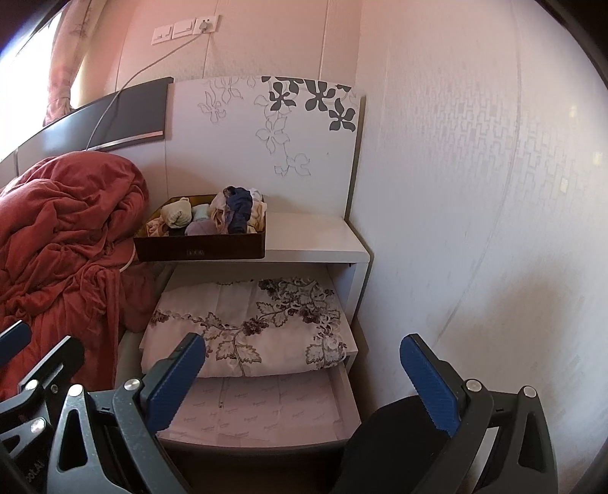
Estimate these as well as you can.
Operator: I'd like the distance from the camera to the dark box at (200, 249). No need to be exact.
Robot: 41 cm
Operator: Given the patterned wall at (475, 190) and the pulled-out drawer at (262, 414), return the one farther from the camera.
Robot: the pulled-out drawer
Operator: For pixel (218, 454) and pixel (460, 163), how much farther from the camera is the first? No need to be exact.
Robot: 4 cm
Operator: Camera distance of pixel (454, 312)? No need to be exact.
Robot: 26 cm
